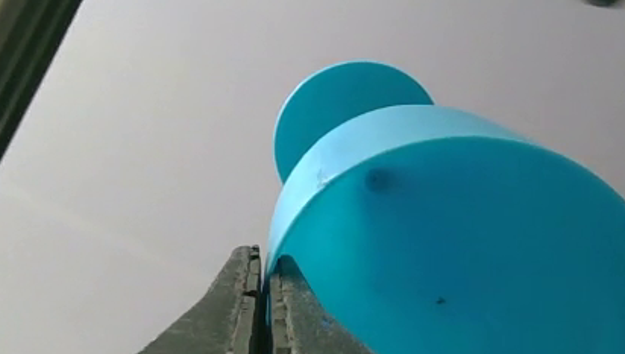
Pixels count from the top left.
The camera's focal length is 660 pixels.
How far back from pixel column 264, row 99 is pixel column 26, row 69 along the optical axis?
Around 2.120 metres
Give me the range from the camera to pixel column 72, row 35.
Around 0.845 metres
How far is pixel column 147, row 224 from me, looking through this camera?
Around 0.804 metres
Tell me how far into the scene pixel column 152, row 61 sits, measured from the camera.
Around 0.838 metres
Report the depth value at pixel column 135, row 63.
Around 0.837 metres
